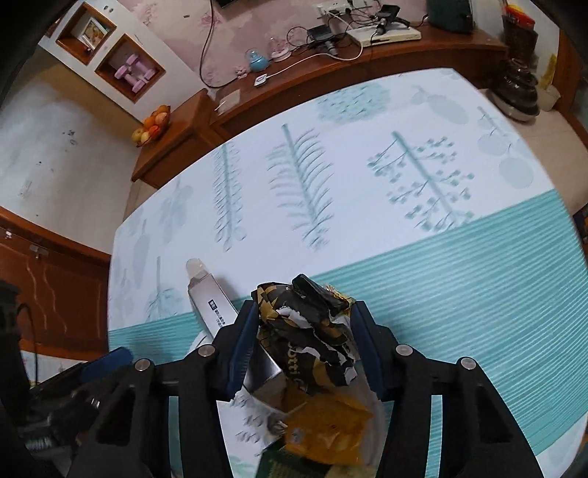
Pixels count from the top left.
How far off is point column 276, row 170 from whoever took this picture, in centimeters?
approx. 21.2 cm
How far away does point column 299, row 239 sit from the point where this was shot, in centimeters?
approx. 17.8 cm
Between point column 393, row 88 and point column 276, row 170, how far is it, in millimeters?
approx. 166 mm
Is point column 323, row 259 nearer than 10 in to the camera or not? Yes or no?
yes
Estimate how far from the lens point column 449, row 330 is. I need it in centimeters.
approx. 11.7 cm
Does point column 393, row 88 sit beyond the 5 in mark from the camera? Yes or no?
yes
